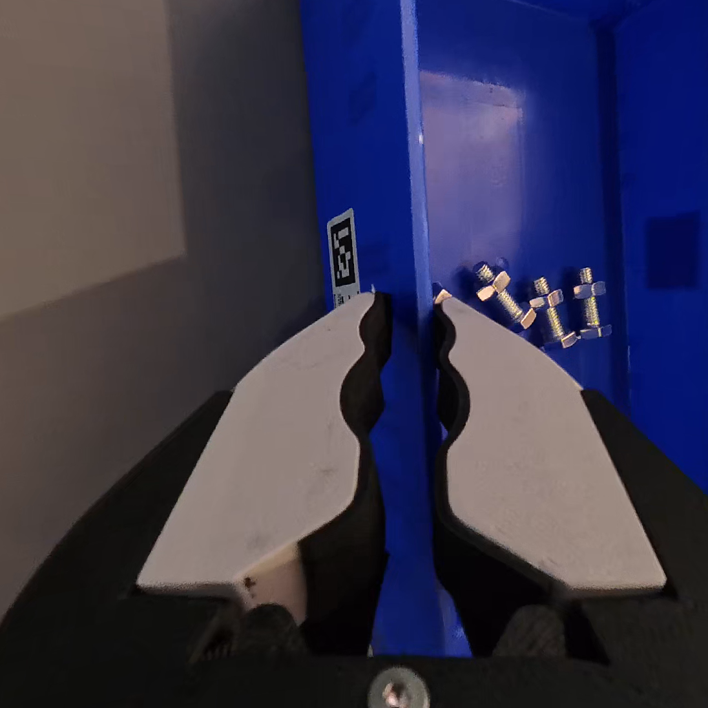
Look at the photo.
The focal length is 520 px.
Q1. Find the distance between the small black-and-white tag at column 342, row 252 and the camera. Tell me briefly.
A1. 17.7 cm or so.

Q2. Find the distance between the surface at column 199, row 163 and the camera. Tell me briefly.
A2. 19.7 cm or so.

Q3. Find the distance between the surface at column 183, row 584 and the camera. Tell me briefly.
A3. 6.8 cm or so.

